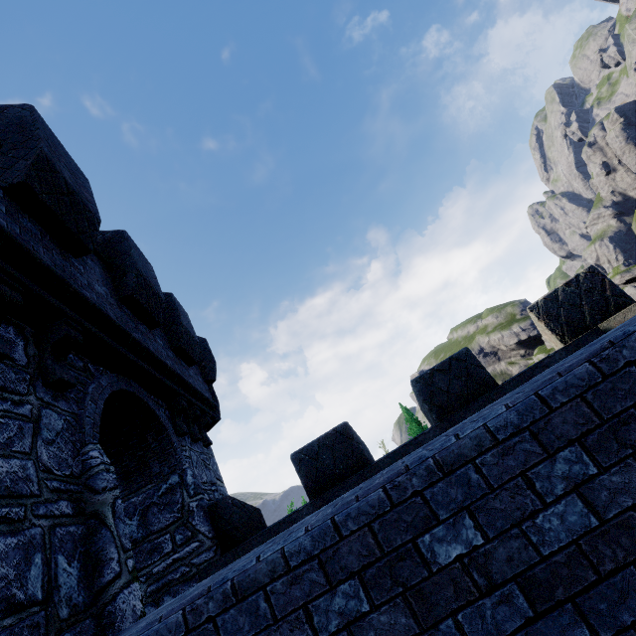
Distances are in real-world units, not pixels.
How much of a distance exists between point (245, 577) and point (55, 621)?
1.94 m

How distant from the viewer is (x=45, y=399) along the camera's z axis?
3654 mm

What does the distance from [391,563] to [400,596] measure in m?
0.16

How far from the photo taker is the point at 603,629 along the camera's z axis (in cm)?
158

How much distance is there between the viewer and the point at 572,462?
1835mm

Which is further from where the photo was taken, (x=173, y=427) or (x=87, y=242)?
(x=173, y=427)

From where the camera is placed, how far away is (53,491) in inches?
125

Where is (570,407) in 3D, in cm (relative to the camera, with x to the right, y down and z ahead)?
(153, 54, 193)

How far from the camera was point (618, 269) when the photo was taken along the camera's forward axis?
5484 centimetres

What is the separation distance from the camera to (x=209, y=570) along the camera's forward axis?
226 inches

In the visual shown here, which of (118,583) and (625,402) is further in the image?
(118,583)

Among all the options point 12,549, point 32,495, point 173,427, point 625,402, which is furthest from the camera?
point 173,427

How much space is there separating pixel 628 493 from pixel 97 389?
577 cm

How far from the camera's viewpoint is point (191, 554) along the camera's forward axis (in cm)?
589

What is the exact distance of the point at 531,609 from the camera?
5.46ft

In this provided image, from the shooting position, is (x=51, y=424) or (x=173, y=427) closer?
(x=51, y=424)

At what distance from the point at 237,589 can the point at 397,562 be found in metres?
1.02

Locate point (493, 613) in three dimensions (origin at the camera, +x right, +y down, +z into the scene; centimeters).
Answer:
(93, 157, 169)

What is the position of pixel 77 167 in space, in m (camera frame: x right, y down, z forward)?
(-4.12, -2.57, 5.44)

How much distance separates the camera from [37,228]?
425 centimetres

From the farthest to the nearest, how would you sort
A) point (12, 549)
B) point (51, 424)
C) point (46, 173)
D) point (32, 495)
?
1. point (46, 173)
2. point (51, 424)
3. point (32, 495)
4. point (12, 549)

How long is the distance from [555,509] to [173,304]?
9.03m

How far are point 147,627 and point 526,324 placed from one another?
82864 millimetres
